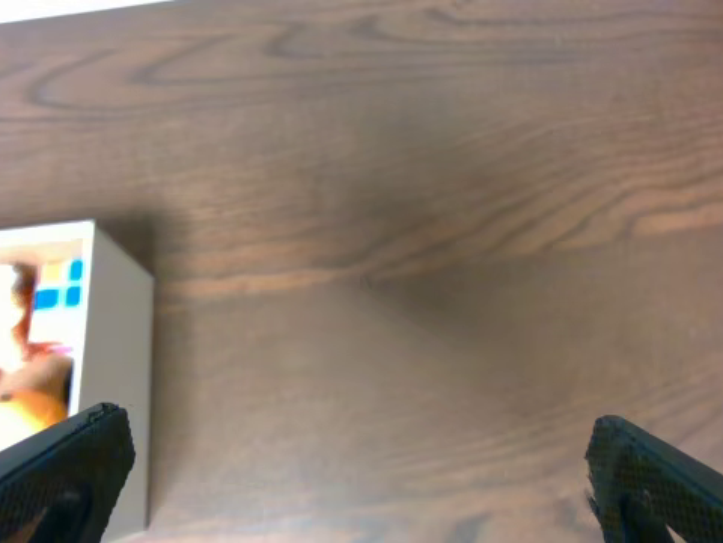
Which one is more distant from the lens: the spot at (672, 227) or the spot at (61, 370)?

The spot at (672, 227) is farther.

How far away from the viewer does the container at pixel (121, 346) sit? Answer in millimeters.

About 322 millimeters.

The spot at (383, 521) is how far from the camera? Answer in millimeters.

329 millimeters from the camera.

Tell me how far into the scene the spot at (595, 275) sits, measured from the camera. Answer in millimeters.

Close to 394 millimeters.

